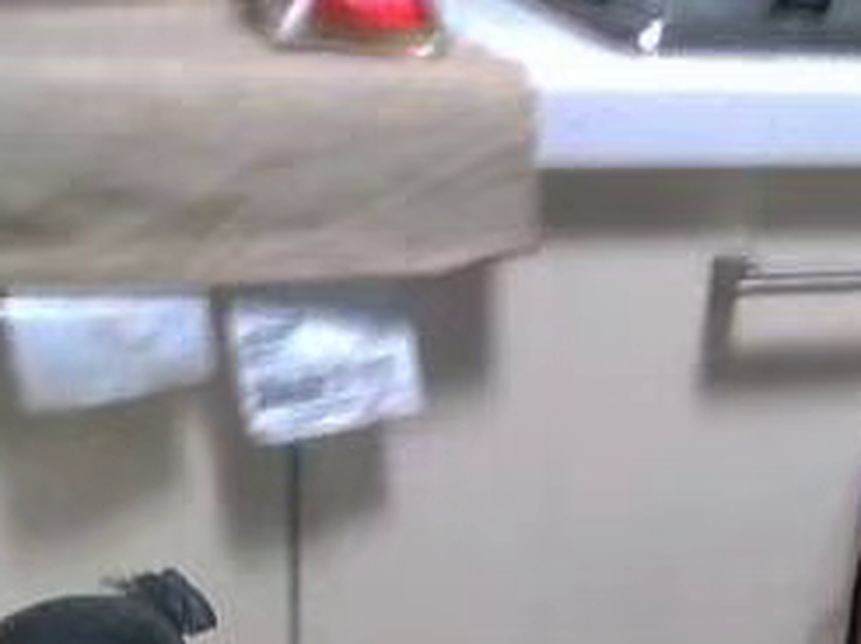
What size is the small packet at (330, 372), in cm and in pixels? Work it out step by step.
True size ≈ 7.5 cm
Opposite edges: (236, 372), (418, 372)
Size in the image = 418 - 236 = 182 px
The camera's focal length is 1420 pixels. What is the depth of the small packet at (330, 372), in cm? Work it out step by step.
Distance from the camera = focal length * true size / size in the image = 1420 * 7.5 / 182 = 58.5 cm
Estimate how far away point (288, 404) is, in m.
0.578
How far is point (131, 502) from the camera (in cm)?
60.4
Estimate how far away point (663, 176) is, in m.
0.603
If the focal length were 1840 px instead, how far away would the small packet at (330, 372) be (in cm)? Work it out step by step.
Distance from the camera = focal length * true size / size in the image = 1840 * 7.5 / 182 = 75.8 cm
